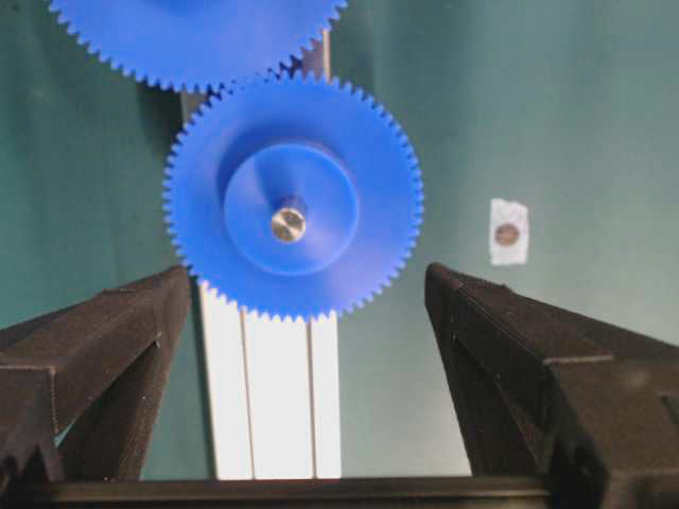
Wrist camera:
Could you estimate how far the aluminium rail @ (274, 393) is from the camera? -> about 327 millimetres
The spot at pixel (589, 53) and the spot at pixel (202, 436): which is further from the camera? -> the spot at pixel (202, 436)
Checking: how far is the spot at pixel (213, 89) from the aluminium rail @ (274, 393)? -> about 149 millimetres
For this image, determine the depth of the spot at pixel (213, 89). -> about 262 millimetres
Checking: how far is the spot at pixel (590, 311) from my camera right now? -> about 338 millimetres
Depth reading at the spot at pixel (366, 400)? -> about 355 millimetres
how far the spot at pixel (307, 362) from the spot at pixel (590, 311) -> about 144 millimetres
